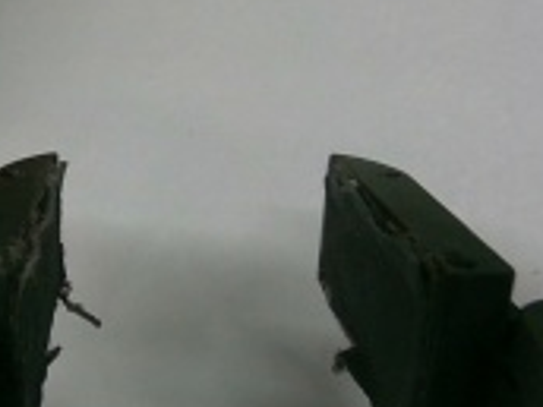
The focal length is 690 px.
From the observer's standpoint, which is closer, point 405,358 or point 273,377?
point 405,358

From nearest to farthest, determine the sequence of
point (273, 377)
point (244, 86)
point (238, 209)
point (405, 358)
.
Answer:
point (405, 358) < point (273, 377) < point (238, 209) < point (244, 86)

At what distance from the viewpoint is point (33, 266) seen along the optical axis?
76 millimetres

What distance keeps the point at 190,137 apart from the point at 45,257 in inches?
2.94

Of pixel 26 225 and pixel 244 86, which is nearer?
pixel 26 225

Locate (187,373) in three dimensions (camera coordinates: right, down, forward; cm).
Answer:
(-1.5, 3.0, 12.4)

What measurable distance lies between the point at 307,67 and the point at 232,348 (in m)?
0.072

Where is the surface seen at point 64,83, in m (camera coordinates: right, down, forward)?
(-0.053, -0.031, 0.169)

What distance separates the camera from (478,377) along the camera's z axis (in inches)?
2.98

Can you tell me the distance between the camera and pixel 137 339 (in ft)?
0.418

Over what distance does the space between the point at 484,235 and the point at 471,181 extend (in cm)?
1.3

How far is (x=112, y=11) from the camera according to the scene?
7.25 inches

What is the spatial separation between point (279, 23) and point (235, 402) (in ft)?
0.319

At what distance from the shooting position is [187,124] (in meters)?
0.158

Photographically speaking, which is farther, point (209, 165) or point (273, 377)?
point (209, 165)

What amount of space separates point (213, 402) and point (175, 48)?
9.2 cm

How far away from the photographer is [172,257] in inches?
5.41

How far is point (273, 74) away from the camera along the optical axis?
0.165 m

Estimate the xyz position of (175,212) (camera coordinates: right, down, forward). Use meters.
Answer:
(-0.021, 0.002, 0.144)

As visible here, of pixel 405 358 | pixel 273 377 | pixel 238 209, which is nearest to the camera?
pixel 405 358

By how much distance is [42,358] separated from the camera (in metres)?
0.083

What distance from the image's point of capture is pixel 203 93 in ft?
0.536

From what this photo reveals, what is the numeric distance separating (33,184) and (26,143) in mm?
78
